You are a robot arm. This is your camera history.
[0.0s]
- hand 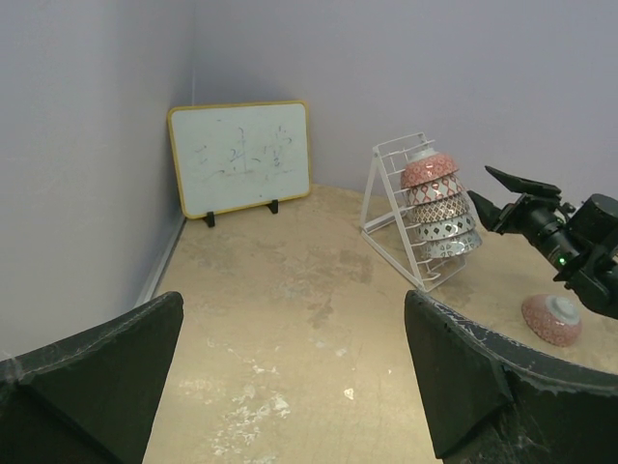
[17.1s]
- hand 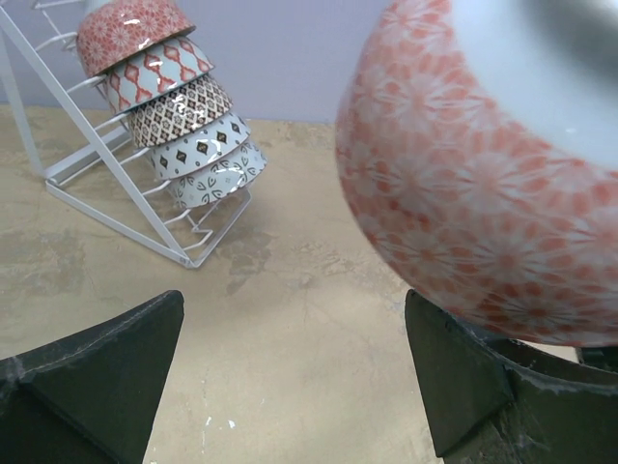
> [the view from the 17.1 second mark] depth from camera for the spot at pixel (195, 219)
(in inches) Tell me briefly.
It's 18.9 in away.
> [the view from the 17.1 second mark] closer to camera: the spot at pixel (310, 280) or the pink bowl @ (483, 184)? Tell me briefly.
That's the pink bowl @ (483, 184).
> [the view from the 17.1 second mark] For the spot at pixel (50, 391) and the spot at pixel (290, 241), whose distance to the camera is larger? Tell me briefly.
That would be the spot at pixel (290, 241).
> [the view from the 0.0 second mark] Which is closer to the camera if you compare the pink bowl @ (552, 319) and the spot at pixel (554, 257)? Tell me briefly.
The spot at pixel (554, 257).
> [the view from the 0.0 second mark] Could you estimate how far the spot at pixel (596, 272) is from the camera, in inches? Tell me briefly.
Somewhere near 20.1 in.
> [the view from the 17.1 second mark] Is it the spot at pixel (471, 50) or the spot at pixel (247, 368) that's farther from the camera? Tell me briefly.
Farther: the spot at pixel (247, 368)
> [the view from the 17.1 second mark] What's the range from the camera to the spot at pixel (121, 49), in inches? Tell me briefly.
That's 12.5 in.
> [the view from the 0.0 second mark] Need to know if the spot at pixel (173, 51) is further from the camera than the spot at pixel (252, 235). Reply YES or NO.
NO.
